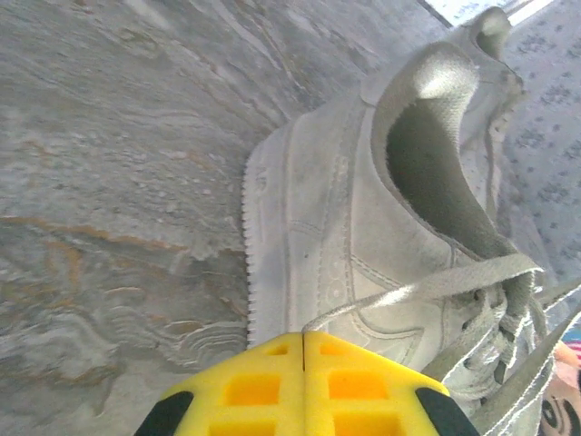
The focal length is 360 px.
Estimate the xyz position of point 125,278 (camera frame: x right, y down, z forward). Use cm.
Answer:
(-6.9, 2.5, 14.5)

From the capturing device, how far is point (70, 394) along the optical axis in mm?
121

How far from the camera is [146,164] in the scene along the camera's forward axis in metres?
0.168

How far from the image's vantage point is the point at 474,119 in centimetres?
32.3

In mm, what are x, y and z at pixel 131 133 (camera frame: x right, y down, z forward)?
(-78, -40, 168)

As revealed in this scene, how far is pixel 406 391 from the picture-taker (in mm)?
62

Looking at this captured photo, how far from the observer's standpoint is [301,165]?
0.531ft

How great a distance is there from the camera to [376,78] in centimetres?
14.7

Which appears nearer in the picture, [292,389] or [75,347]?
[292,389]

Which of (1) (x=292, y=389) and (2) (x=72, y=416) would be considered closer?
(1) (x=292, y=389)

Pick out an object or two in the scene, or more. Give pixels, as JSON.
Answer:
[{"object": "lace strand", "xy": [427, 286]}]

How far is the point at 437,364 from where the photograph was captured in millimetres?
110

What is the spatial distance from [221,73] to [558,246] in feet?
2.369

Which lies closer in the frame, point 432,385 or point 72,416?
point 432,385

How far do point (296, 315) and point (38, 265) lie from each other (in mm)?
98

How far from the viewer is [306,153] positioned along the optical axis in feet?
0.530

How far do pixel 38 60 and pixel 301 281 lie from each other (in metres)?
0.146

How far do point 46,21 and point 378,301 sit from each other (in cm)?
18.6
